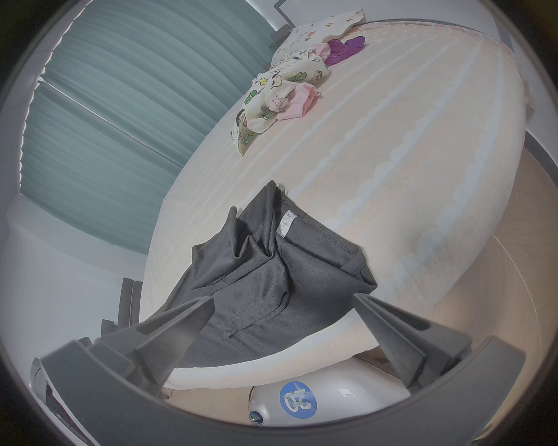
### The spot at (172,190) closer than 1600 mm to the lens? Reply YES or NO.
YES

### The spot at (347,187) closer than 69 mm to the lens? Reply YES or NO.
NO

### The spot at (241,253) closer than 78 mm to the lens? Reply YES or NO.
NO

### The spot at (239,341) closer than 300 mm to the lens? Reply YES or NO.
YES

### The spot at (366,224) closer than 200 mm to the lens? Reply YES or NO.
YES

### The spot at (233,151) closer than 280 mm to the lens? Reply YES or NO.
NO

